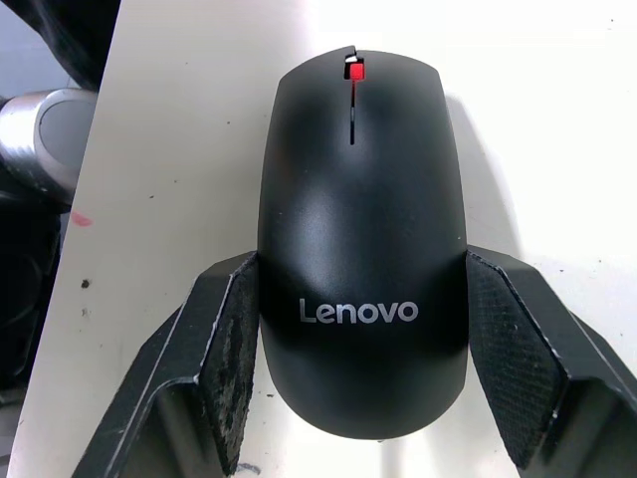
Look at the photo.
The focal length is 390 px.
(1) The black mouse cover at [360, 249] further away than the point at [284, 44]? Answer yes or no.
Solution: No
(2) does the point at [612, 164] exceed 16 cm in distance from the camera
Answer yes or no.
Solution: No
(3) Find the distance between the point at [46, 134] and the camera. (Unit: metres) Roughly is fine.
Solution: 0.27
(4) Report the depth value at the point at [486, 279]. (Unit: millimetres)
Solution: 80
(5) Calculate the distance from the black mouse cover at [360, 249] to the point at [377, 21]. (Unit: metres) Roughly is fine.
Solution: 0.10
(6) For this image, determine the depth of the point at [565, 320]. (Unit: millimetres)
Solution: 61
